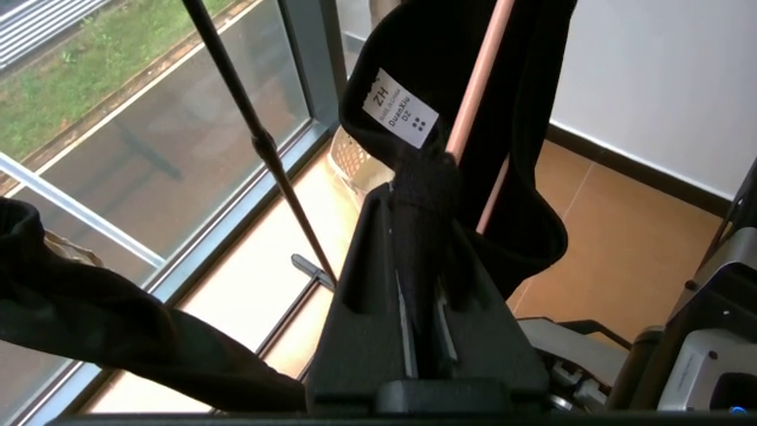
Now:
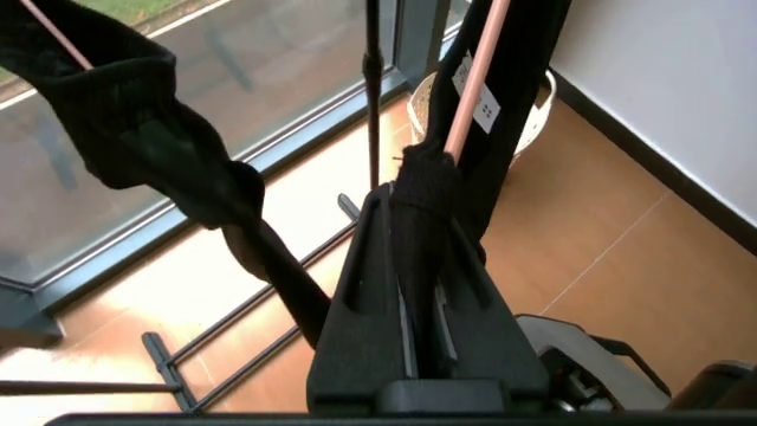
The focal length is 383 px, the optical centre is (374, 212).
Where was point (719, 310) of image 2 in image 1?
[669, 260]
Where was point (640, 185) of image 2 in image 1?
[568, 165]
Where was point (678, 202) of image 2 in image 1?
[605, 172]
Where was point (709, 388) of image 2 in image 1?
[640, 359]
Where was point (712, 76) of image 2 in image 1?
[592, 57]
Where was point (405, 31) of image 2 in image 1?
[314, 84]
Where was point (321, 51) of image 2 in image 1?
[238, 124]
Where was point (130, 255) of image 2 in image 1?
[95, 376]
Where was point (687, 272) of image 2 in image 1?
[632, 233]
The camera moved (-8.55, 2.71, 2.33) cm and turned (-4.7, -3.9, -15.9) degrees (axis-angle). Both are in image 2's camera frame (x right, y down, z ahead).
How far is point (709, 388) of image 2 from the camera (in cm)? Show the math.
Match in image 1: (640, 359)
Lens distortion: small
Without the rotation = (640, 359) rotated by (4.7, 3.9, 15.9) degrees = (622, 401)
Disparity in x = 622 - 709 = -87 px
Pixels from centre = 622 - 374 = 248 px
Depth = (focal length * move right - pixels from centre * move ahead) / disparity = (383 * (-8.55) - 248 * 2.33) / (-87) = (-3274.65 - 577.84) / (-87) = -3852.49 / (-87) = 44.3 cm
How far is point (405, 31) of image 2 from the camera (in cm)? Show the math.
Match in image 1: (314, 84)
Lens distortion: small
Without the rotation = (314, 84) rotated by (4.7, 3.9, 15.9) degrees = (381, 41)
Disparity in x = 381 - 405 = -24 px
Pixels from centre = 381 - 374 = 7 px
Depth = (focal length * move right - pixels from centre * move ahead) / disparity = (383 * (-8.55) - 7 * 2.33) / (-24) = (-3274.65 - 16.31) / (-24) = -3290.96 / (-24) = 137.1 cm
